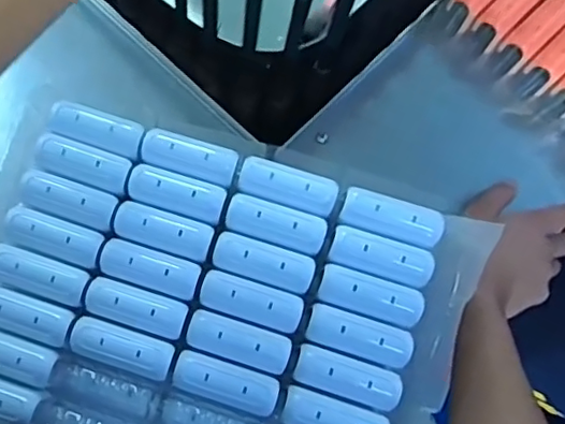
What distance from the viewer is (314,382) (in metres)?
0.436

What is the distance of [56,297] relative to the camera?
430mm

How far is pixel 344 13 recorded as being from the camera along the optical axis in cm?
53.7

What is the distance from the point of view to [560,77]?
2.040 ft

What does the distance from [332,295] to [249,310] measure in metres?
0.063

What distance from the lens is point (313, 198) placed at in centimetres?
47.3

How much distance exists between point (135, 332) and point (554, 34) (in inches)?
19.08

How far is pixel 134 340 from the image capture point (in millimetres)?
428

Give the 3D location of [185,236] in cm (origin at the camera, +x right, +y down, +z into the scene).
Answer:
(-7.6, 2.0, 45.8)

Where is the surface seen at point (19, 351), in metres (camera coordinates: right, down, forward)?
(-0.191, 0.102, 0.408)

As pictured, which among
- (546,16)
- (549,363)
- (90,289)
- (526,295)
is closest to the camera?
(90,289)

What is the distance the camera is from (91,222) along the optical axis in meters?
0.451

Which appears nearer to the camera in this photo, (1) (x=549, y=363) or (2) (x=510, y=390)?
(2) (x=510, y=390)

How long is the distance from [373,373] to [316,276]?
0.081m

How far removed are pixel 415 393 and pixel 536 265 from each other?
0.617 feet

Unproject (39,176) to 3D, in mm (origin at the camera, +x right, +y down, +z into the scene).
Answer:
(-187, -27, 443)

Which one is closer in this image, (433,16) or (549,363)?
(433,16)

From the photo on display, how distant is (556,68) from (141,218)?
419 millimetres

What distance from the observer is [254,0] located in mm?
502

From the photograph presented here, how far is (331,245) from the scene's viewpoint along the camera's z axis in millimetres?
470

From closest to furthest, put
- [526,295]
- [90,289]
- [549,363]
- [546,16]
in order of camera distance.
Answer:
[90,289] < [526,295] < [546,16] < [549,363]

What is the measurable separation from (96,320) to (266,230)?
146 millimetres

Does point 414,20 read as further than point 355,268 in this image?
Yes
